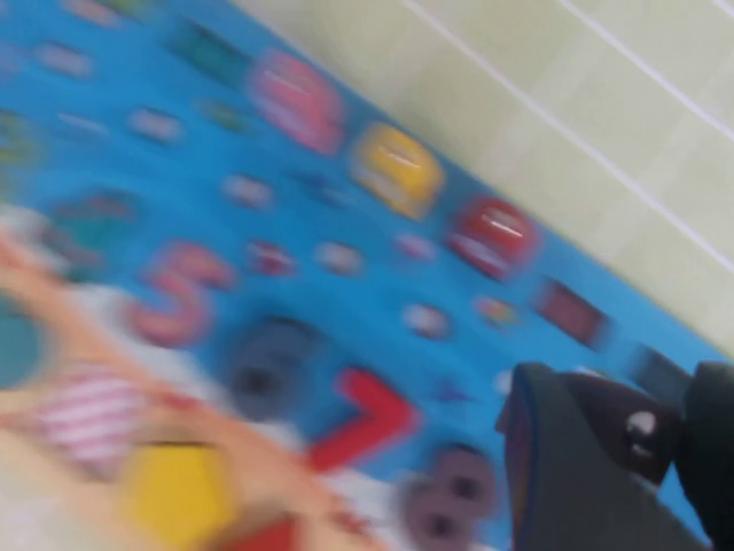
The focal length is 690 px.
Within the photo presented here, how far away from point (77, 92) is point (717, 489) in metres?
0.231

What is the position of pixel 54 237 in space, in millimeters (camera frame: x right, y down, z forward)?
(-106, -16, 244)

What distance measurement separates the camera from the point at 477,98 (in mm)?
256

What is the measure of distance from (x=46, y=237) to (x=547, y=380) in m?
0.198

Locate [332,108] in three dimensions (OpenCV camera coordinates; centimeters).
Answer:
(-0.9, -6.3, 24.8)

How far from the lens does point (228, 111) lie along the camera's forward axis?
9.74 inches

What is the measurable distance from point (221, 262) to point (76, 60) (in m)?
0.090

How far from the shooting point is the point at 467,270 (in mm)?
247

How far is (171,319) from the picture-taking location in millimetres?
243

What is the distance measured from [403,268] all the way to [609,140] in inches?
3.54

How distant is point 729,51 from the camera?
10.27 inches

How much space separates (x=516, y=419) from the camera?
0.111 metres

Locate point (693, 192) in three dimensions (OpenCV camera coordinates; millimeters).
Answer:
(123, -33, 256)

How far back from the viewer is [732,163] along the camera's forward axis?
0.259m

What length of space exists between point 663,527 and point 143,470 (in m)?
0.207

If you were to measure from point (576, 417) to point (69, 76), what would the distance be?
224 mm

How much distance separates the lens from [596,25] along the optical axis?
26.0 cm

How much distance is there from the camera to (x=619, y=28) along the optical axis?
261 millimetres
